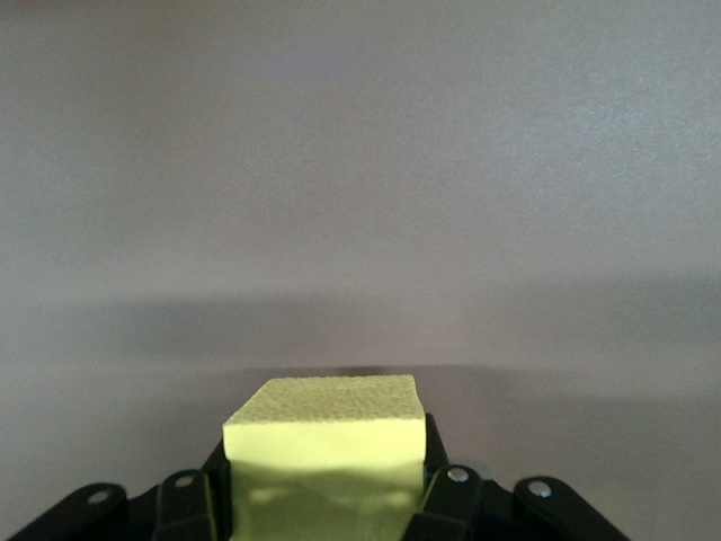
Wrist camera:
How far is the spot at pixel (x=542, y=55) from me, looking through this camera? Use inches.
7.8 inches
What's the camera's distance to the spot at pixel (x=87, y=120)? Use inches.
9.2 inches
Compute the depth of the yellow foam cube at (x=328, y=451) in camera coordinates. Use inches.
4.7 inches
At what distance from the camera does the spot at pixel (x=569, y=272) appear? Use inches.
8.1 inches
